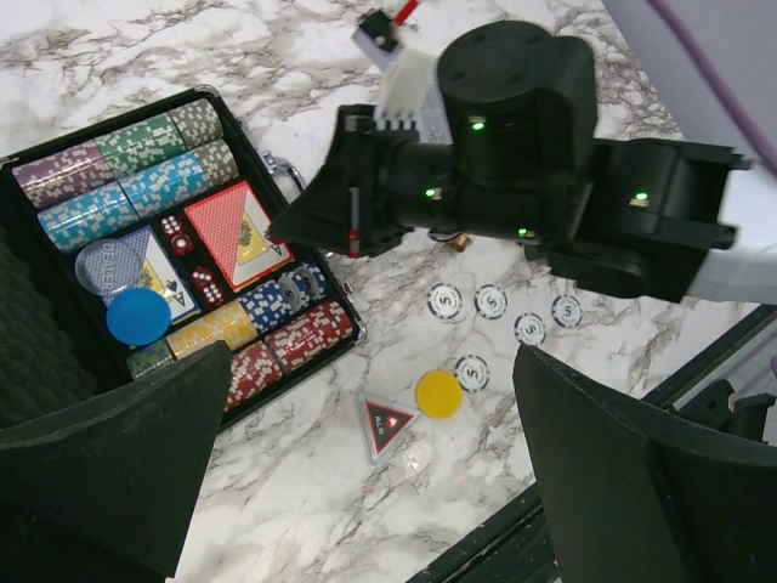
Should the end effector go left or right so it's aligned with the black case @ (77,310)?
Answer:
left
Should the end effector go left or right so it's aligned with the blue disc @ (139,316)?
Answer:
left
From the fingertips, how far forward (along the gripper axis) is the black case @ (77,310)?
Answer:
roughly 6.2 in
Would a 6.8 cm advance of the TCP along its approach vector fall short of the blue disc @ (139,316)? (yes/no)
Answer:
yes
